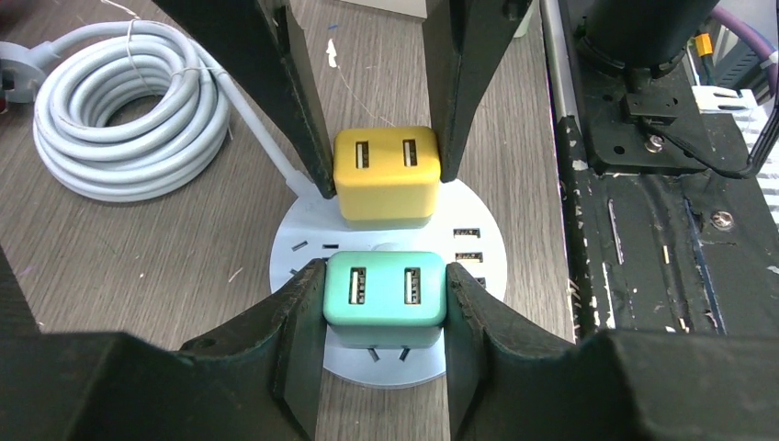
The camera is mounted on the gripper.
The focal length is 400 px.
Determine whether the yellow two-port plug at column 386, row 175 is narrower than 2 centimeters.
nope
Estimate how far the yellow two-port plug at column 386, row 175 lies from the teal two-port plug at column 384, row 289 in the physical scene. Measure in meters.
roughly 0.042 meters
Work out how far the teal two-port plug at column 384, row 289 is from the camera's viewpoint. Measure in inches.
Close to 5.0 inches.
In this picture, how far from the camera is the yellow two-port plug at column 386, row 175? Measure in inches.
That's 5.7 inches.
